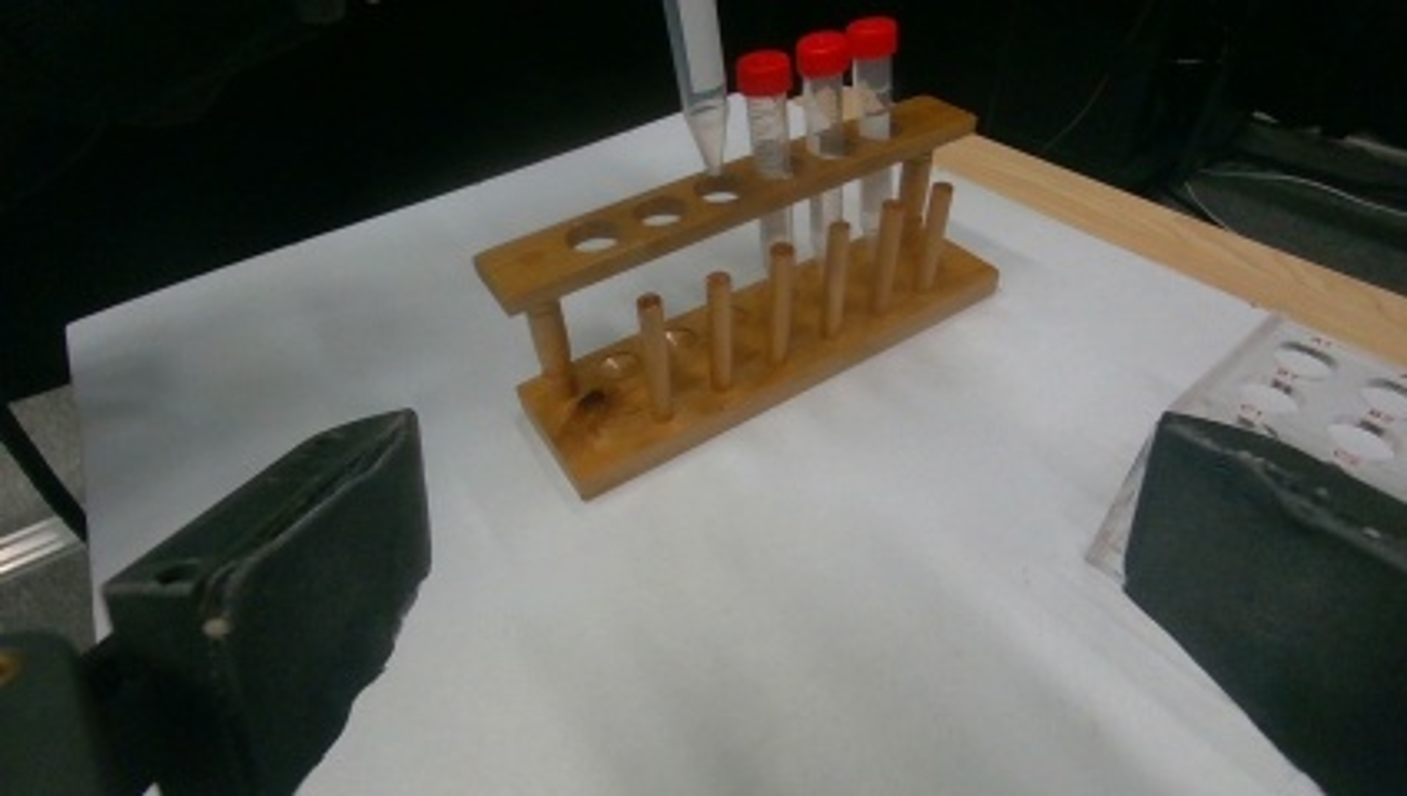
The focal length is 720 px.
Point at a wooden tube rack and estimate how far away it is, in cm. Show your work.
Pixel: (632, 402)
Edges: (542, 371), (945, 226)
Size in pixels = sqrt((945 - 542)^2 + (371 - 226)^2) = 428 px
Real size ≈ 19.4 cm
Distance = focal length * real size / size in pixels = 720 * 19.4 / 428 = 32.6 cm
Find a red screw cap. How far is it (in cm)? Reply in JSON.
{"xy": [871, 34], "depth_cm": 29.7}
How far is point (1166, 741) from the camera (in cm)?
21.5
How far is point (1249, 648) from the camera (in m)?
0.071
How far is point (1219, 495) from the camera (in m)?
0.073
